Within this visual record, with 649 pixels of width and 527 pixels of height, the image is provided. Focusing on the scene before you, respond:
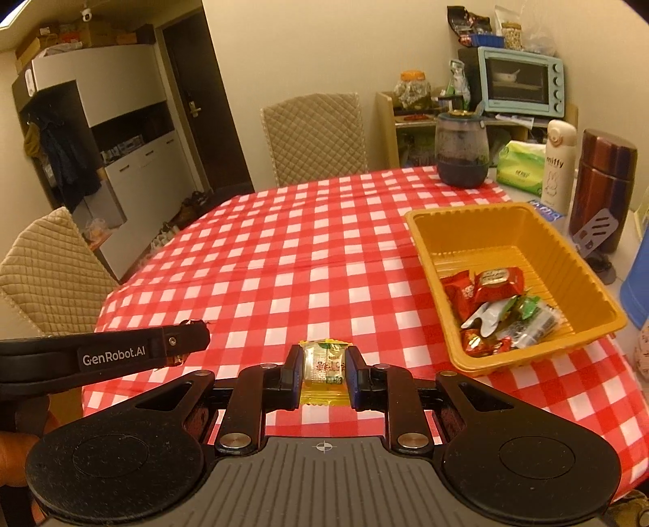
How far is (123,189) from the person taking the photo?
1966 mm

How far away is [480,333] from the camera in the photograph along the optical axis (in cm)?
29.2

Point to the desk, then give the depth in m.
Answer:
[284,263], 0.498 m

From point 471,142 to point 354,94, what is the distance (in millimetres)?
778

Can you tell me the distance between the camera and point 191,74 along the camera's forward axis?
7.967ft

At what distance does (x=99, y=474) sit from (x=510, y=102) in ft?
4.806

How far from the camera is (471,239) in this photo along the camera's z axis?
1.387 feet

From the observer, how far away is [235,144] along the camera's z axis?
113.91 inches

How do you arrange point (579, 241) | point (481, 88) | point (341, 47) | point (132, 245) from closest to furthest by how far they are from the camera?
point (579, 241) → point (481, 88) → point (341, 47) → point (132, 245)

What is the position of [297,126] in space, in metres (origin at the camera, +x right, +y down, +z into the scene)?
(-0.109, -0.662, 1.187)

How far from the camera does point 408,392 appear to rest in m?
0.078

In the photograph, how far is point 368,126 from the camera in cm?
134.9

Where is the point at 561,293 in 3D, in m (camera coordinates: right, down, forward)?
(0.308, 0.017, 0.303)

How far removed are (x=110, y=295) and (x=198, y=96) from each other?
2.949 metres

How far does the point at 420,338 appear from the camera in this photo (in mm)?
329

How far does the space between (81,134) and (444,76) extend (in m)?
2.387

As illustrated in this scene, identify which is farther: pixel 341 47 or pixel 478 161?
pixel 341 47

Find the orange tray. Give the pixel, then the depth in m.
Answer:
(576, 260), 0.278 m

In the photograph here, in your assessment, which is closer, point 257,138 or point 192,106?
point 257,138
